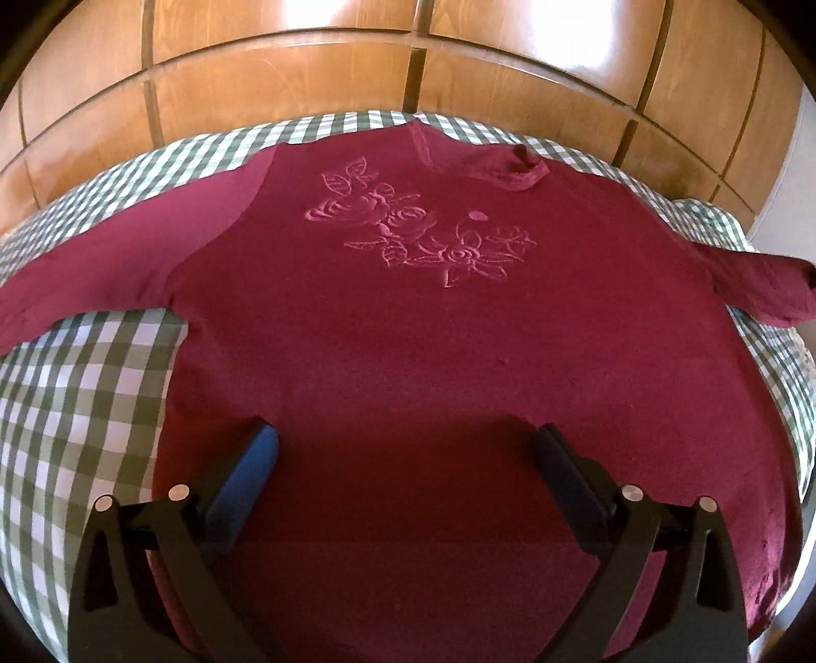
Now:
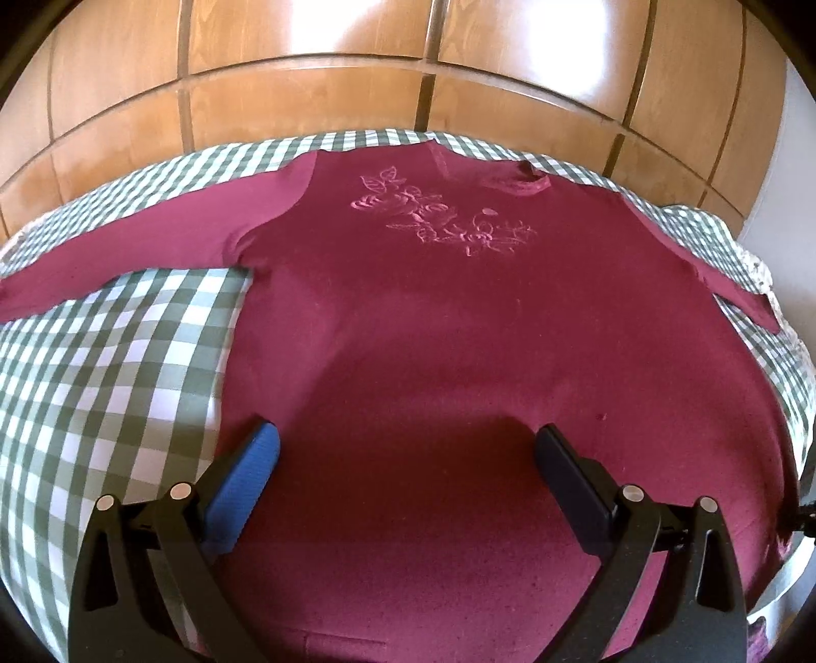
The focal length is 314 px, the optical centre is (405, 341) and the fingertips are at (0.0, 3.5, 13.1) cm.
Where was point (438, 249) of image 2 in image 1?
[410, 272]
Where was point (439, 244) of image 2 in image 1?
[410, 267]
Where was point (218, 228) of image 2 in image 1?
[160, 252]
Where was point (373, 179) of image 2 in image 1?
[336, 176]
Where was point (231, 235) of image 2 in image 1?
[172, 262]
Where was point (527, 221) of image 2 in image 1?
[524, 226]
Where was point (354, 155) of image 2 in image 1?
[323, 145]
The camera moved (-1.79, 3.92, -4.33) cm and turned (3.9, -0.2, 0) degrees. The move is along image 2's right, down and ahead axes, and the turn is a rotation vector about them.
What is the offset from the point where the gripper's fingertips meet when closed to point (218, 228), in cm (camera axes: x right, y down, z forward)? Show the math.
Match in image 1: (160, 252)
Lens distortion: too large to triangulate
Estimated depth ~ 18.3 cm
Right of the camera ~ -13.3 cm
Down from the camera ~ -8.0 cm
Offset = (right, down, depth) - fingertips = (-13.3, -8.0, 18.3) - (0.0, 3.5, 13.1) = (-13.3, -11.5, 5.2) cm
Between the fingers? no
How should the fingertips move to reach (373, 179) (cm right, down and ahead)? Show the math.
Match in image 1: (336, 176)
Lens distortion: too large to triangulate
Estimated depth ~ 21.8 cm
Right of the camera ~ -2.5 cm
Down from the camera ~ -12.4 cm
Offset = (right, down, depth) - fingertips = (-2.5, -12.4, 21.8) - (0.0, 3.5, 13.1) = (-2.5, -15.9, 8.7) cm
Between the fingers? no
